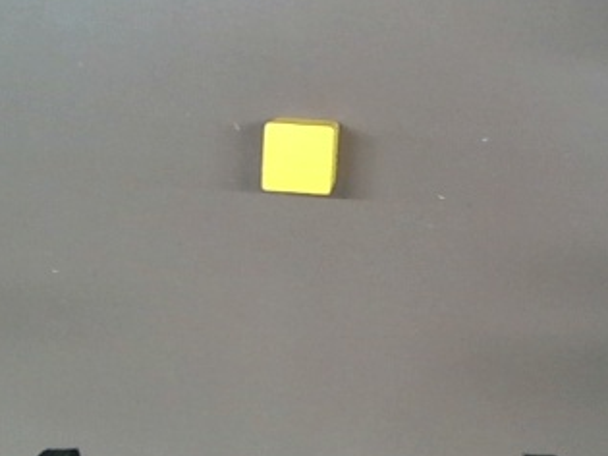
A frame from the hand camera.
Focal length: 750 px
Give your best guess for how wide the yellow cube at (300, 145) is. 0.052 m
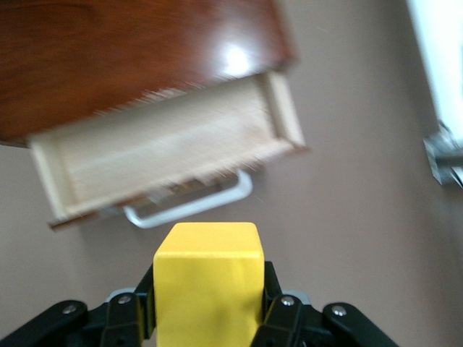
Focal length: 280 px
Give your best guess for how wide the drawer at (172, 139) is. 0.117 m
